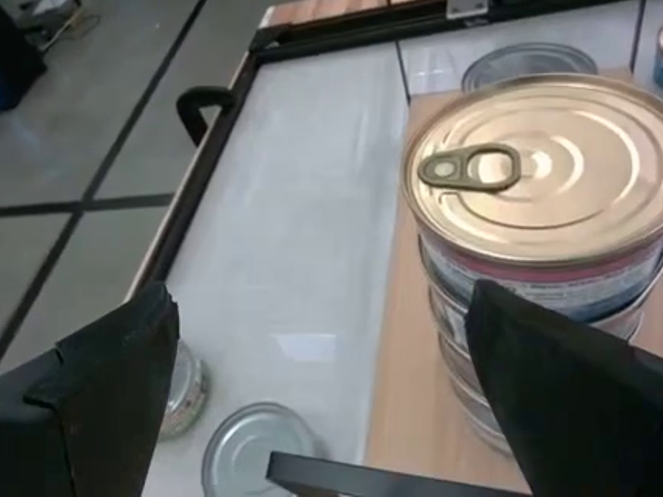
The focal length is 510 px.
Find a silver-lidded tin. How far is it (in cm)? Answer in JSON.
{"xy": [192, 385], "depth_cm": 43.4}
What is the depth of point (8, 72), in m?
3.56
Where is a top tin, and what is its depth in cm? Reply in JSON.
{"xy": [551, 170], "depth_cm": 16.2}
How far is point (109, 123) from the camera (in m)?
2.87
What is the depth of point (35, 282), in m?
2.12
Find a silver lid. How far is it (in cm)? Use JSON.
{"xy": [263, 429], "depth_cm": 38.6}
